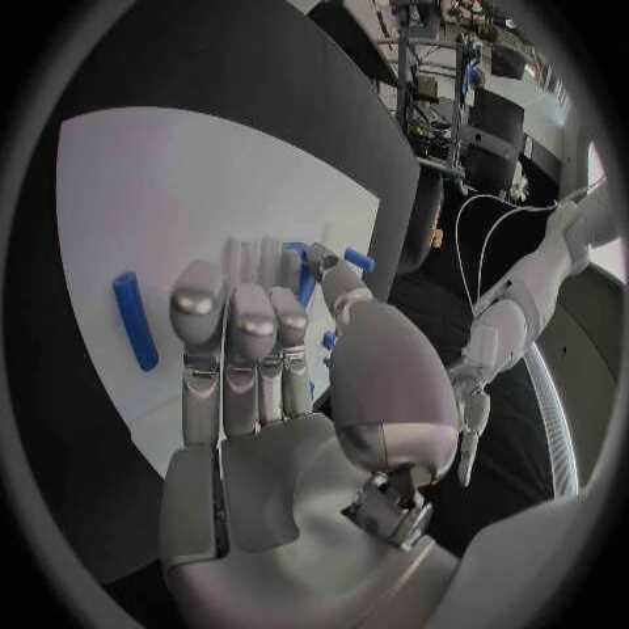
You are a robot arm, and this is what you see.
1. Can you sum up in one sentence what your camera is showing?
A grey robotic hand reaches over a white surface with several blue objects on it, with another robot arm to the right and cluttered equipment in the background.
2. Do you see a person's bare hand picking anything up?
No, none in view.
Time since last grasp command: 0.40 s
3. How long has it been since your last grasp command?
It has been 0.40 s since my last grasp command.
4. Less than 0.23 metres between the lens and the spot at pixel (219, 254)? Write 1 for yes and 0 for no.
1
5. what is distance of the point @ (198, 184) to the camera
0.086 metres
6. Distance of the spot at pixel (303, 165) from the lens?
0.140 metres
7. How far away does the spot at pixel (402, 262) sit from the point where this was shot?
1.285 metres
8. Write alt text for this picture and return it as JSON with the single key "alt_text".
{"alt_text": "Fisheye wrist view of a metallic robot hand above a white surface with blue pieces"}
